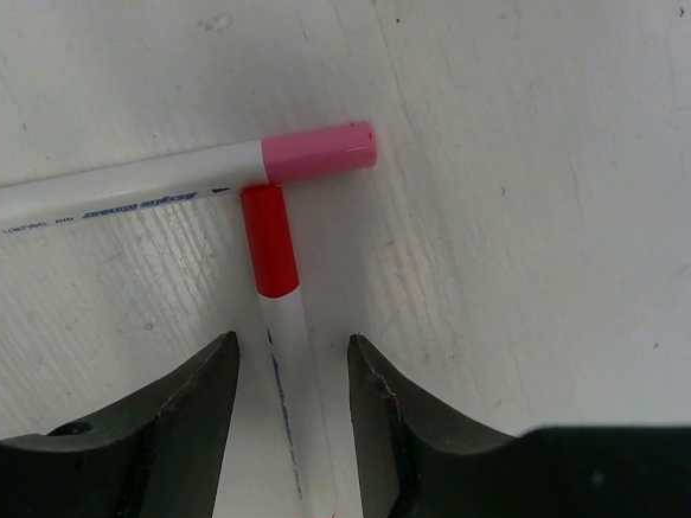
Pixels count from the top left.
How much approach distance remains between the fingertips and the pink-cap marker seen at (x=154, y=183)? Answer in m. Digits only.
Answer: 0.021
